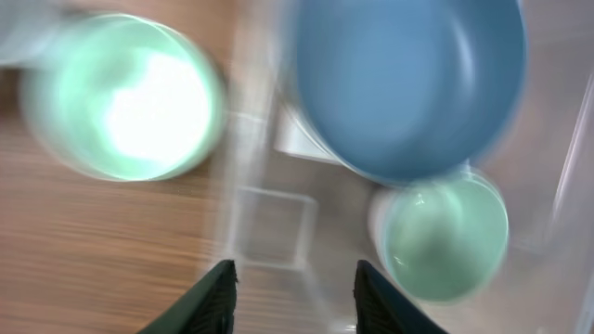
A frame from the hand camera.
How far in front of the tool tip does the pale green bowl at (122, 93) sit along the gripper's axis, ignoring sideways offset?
19 cm.
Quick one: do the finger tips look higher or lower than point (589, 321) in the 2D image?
Higher.
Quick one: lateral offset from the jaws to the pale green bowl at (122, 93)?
15 cm left.
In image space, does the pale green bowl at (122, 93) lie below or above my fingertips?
Above.
